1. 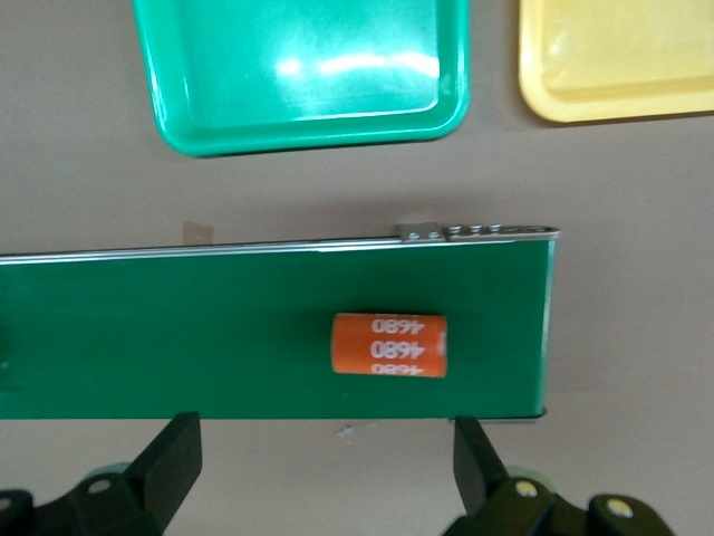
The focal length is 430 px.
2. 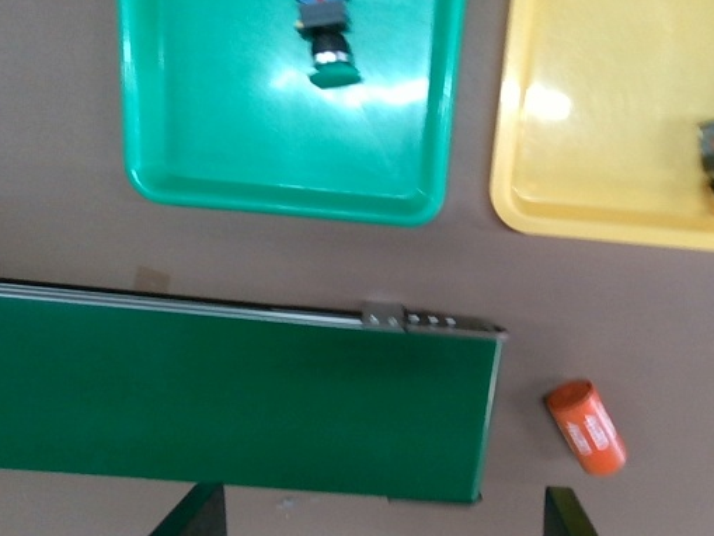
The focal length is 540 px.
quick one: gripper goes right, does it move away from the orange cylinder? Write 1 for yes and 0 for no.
0
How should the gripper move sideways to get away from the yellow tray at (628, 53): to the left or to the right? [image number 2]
left
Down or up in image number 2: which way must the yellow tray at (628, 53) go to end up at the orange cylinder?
down
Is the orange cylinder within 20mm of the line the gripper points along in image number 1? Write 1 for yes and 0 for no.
0
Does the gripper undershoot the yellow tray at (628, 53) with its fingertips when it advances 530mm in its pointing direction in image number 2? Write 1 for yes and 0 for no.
0
